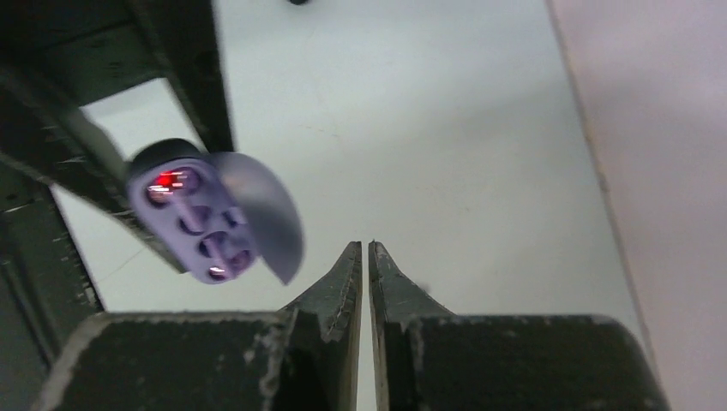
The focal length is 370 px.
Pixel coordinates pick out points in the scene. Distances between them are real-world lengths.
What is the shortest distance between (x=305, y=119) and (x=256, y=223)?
0.359 meters

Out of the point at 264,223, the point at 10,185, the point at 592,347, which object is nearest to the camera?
the point at 592,347

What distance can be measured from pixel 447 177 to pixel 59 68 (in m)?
0.453

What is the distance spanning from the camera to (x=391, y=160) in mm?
493

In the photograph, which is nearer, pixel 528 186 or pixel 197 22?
pixel 197 22

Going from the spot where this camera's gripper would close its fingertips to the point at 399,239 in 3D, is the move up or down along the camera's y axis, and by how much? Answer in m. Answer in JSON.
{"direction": "down", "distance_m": 0.026}

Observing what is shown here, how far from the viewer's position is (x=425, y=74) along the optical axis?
510 mm

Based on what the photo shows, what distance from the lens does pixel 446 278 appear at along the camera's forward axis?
51.6 centimetres

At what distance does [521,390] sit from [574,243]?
25.33 inches

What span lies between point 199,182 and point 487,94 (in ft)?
1.653

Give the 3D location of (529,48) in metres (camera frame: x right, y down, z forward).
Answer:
(0.252, -0.246, 0.566)

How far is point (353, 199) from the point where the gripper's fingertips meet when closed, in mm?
329

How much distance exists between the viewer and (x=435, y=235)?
1.678 ft

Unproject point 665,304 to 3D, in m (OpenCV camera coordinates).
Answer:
(0.484, 0.158, 0.590)

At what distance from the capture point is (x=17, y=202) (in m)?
0.366

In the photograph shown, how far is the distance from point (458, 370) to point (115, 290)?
18.28 inches

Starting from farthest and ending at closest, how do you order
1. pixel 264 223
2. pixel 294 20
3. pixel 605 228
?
pixel 605 228 > pixel 294 20 > pixel 264 223

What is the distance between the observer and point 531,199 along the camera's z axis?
56.2 centimetres

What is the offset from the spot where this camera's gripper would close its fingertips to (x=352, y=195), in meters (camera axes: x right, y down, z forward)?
(-0.017, -0.032, 0.327)

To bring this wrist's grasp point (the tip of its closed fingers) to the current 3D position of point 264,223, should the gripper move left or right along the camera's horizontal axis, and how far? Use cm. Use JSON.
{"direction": "left", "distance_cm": 3.4}

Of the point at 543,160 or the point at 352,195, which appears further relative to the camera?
the point at 543,160

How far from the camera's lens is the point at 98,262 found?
0.390 meters

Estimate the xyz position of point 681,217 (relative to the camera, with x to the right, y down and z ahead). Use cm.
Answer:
(45.1, 1.4, 52.3)

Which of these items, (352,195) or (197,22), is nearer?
(197,22)

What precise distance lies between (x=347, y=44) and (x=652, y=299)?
63.4 cm

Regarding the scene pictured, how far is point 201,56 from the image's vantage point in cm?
11.0

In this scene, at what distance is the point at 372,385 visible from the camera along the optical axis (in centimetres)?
47.9
